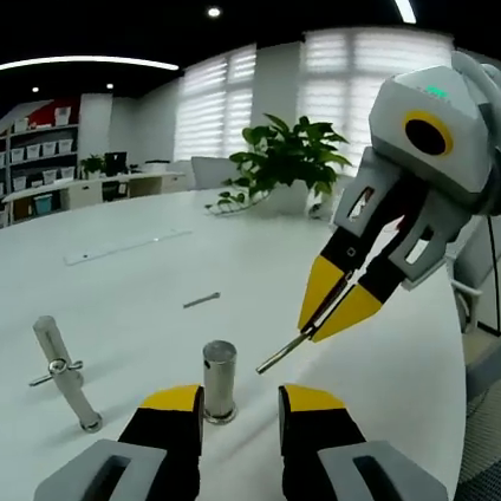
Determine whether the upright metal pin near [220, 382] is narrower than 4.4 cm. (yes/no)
Yes.

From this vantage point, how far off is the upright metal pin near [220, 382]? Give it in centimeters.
Around 14.1 cm.

